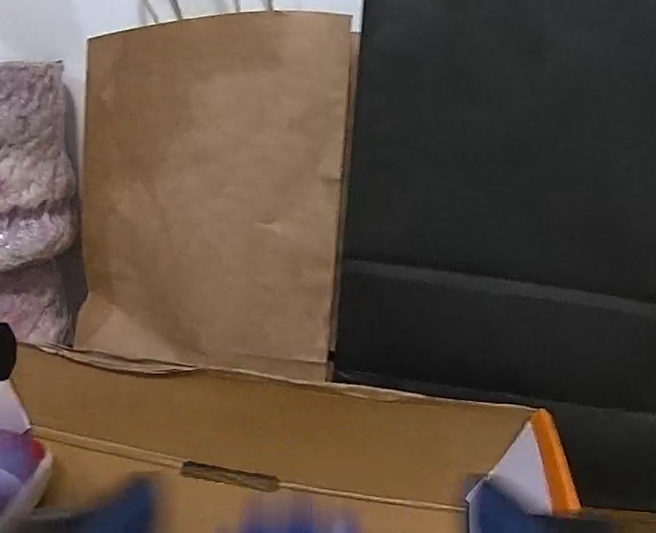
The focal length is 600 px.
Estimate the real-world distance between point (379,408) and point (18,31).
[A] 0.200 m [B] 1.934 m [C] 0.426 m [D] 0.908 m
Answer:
C
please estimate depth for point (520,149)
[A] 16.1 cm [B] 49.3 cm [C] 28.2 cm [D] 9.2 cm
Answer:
C
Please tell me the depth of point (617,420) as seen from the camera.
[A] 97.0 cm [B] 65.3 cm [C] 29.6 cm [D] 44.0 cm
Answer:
C
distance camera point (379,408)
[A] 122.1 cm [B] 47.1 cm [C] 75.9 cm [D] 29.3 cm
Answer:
D
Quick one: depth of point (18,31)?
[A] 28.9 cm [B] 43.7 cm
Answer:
B
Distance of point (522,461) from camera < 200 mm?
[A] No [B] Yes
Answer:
A
